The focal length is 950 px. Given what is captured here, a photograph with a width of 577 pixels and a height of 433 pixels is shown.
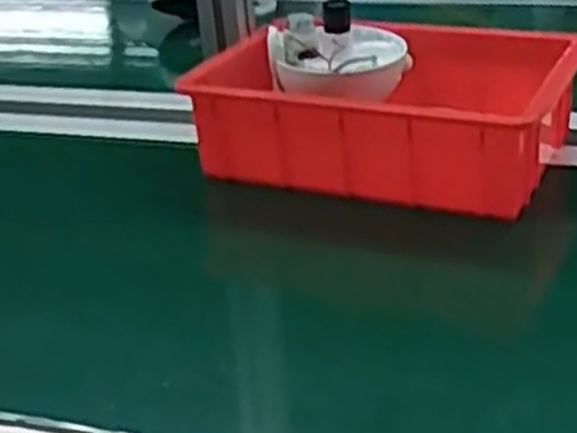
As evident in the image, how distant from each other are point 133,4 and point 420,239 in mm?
875

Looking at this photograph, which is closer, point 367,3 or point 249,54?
point 249,54

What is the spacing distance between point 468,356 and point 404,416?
0.080m

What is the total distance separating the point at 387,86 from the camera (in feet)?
2.642

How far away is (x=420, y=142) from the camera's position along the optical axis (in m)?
0.681

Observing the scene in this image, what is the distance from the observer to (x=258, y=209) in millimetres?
768

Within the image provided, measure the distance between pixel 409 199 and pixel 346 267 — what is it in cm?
11.7

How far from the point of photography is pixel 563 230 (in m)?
0.780

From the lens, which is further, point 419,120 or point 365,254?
point 365,254

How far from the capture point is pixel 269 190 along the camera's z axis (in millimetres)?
761

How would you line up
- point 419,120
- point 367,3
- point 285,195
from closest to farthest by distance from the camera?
point 419,120 < point 285,195 < point 367,3

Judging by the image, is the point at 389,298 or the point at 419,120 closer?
the point at 419,120

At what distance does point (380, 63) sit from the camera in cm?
77.8

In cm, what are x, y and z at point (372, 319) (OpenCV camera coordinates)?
(7.1, 8.6, 79.9)

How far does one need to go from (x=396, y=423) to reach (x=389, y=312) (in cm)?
10.8

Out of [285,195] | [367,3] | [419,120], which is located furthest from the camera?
[367,3]

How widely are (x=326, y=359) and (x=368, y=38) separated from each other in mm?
282

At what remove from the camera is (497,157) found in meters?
0.659

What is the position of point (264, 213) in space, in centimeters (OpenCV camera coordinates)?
(-1.9, -0.2, 76.8)

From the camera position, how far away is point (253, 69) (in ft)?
2.594

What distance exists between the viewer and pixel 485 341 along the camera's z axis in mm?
799

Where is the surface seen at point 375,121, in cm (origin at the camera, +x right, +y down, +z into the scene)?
(6.3, -6.9, 69.2)

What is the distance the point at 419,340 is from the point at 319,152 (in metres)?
0.198
